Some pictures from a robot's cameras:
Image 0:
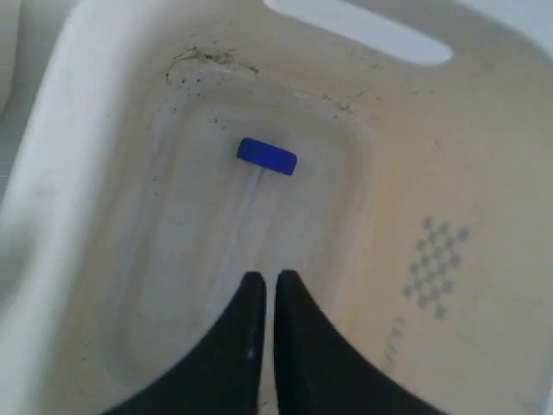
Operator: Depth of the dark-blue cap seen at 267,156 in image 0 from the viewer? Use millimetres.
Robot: Around 251 mm.
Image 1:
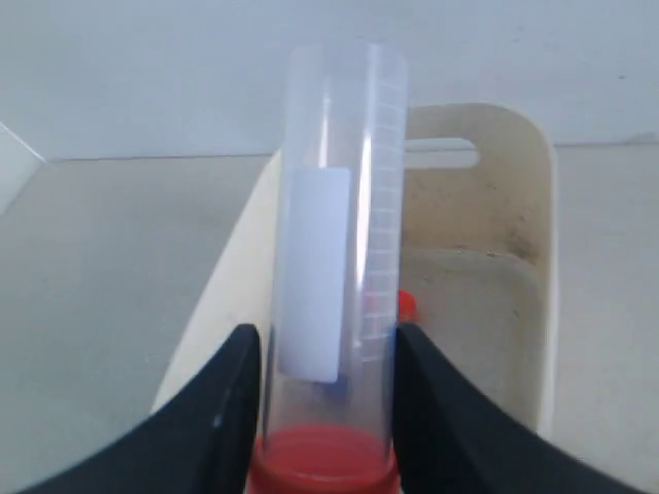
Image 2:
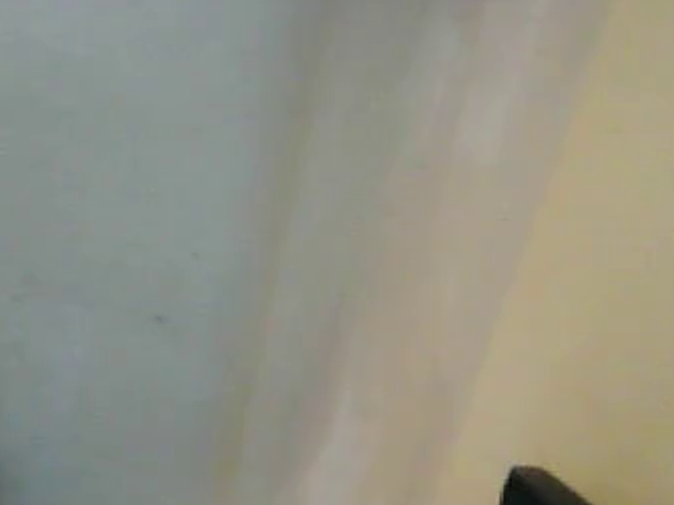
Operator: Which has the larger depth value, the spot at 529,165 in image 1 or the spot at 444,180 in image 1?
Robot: The spot at 444,180 in image 1.
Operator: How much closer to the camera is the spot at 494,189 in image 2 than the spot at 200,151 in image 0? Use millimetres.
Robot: 128 mm.
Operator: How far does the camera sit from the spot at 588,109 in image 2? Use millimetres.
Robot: Around 115 mm.
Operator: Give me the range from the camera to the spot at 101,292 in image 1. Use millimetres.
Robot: Around 543 mm.
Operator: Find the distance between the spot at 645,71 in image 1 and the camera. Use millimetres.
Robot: Around 351 mm.
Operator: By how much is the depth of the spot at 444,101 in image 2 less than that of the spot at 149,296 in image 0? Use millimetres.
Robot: 132 mm.
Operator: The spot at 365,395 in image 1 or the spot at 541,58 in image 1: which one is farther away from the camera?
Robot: The spot at 541,58 in image 1.
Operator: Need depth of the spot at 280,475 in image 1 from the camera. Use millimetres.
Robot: Around 89 mm.
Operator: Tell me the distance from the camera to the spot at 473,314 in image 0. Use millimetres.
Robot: Around 179 mm.
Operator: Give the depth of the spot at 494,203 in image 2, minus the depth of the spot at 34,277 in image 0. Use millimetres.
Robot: -23 mm.
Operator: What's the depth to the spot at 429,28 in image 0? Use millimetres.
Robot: Around 147 mm.
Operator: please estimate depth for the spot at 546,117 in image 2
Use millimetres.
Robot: Around 118 mm.
